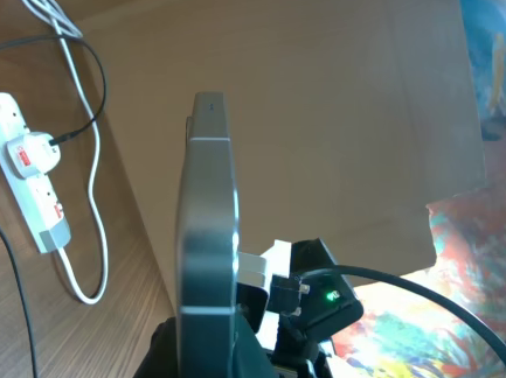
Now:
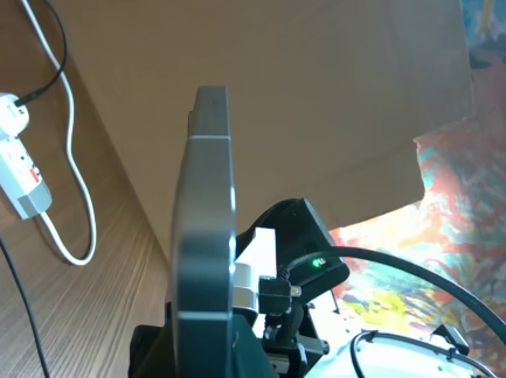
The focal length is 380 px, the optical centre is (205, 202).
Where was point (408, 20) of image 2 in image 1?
[423, 92]
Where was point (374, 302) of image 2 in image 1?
[379, 369]
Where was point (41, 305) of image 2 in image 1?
[48, 341]
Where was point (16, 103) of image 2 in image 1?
[51, 142]
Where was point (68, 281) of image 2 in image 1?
[76, 319]
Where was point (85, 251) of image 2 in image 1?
[96, 289]
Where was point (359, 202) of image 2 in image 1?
[369, 263]
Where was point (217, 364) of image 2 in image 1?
on the gripper
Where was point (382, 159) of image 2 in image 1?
[394, 222]
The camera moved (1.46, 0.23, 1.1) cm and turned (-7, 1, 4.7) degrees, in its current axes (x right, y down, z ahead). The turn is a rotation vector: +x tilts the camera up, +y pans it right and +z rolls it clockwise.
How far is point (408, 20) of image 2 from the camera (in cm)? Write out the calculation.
In image 1: (423, 92)
Lens distortion: small
With the camera's turn undone = (423, 92) rotated by (7, -1, -4.7) degrees = (412, 23)
Shift in x = 412 - 408 = 4 px, too small to triangulate
Depth ~ 75.1 cm
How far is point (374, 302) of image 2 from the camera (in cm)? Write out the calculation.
In image 1: (379, 369)
Lens distortion: small
With the camera's turn undone = (379, 369) rotated by (7, -1, -4.7) degrees = (375, 302)
Shift in x = 375 - 374 = 1 px, too small to triangulate
Depth ~ 268.9 cm
